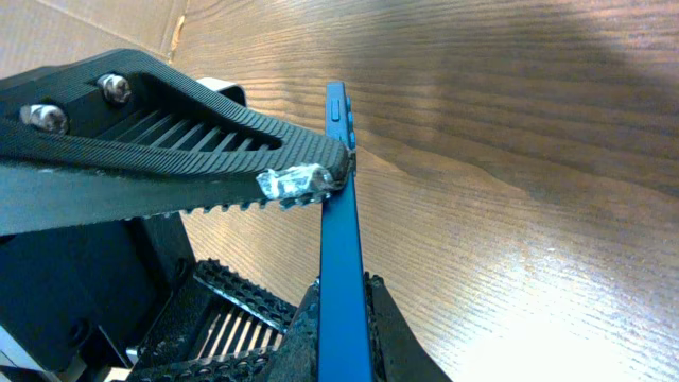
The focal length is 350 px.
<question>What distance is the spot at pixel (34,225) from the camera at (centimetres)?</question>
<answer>Approximately 6 centimetres.</answer>
